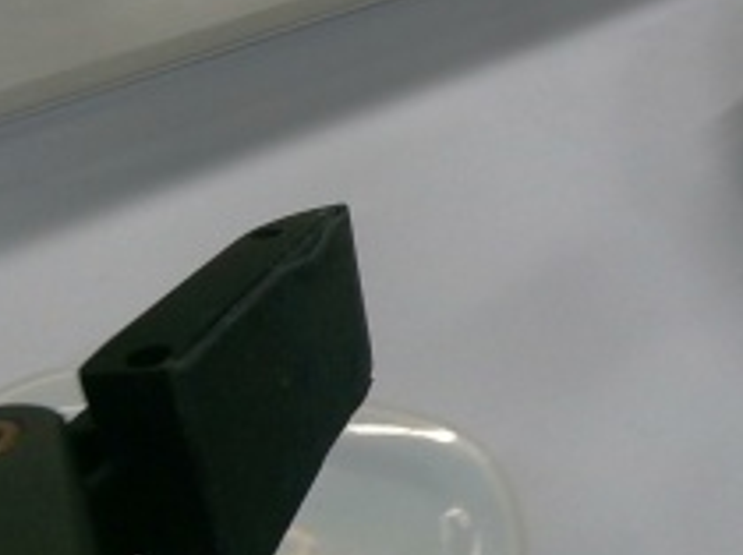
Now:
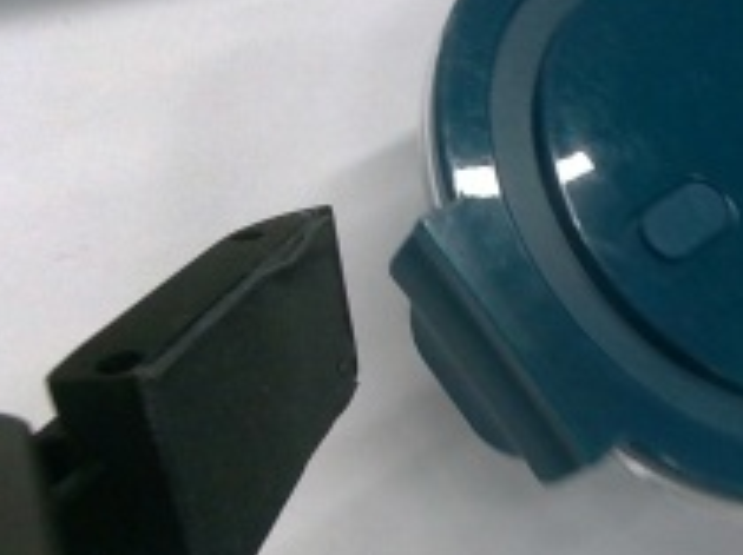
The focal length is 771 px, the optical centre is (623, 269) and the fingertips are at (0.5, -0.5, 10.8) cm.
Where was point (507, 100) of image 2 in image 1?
out of view
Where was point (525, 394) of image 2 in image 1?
out of view
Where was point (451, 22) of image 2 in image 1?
out of view
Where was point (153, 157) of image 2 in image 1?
[607, 120]
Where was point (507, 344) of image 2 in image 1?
out of view
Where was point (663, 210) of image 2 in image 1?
out of view
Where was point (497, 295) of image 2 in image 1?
out of view
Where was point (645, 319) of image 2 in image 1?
out of view
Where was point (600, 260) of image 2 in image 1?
out of view
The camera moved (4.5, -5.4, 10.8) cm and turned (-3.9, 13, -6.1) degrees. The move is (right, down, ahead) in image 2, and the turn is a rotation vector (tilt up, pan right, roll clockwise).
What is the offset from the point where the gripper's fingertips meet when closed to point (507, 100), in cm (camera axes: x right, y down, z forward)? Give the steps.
Same point in image 1: out of view, so can't triangulate
Depth by eye ≈ 14.5 cm
Right of the camera = (x − centre x) × depth / focal length = (507 − 623) × 14.5 / 771 = -2.2 cm
Down from the camera = (y − centre y) × depth / focal length = (100 − 269) × 14.5 / 771 = -3.2 cm
Offset = (right, down, depth) − fingertips = (-2.2, -3.2, 14.5) − (0.5, -0.5, 10.8) = (-2.7, -2.7, 3.7) cm
Between the fingers? no
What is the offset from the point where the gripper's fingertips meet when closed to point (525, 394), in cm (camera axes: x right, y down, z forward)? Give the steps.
Same point in image 1: out of view, so can't triangulate
Depth by eye ≈ 12.5 cm
Right of the camera = (x − centre x) × depth / focal length = (525 − 623) × 12.5 / 771 = -1.6 cm
Down from the camera = (y − centre y) × depth / focal length = (394 − 269) × 12.5 / 771 = 2.0 cm
Offset = (right, down, depth) − fingertips = (-1.6, 2.0, 12.5) − (0.5, -0.5, 10.8) = (-2.1, 2.5, 1.7) cm
Between the fingers? no
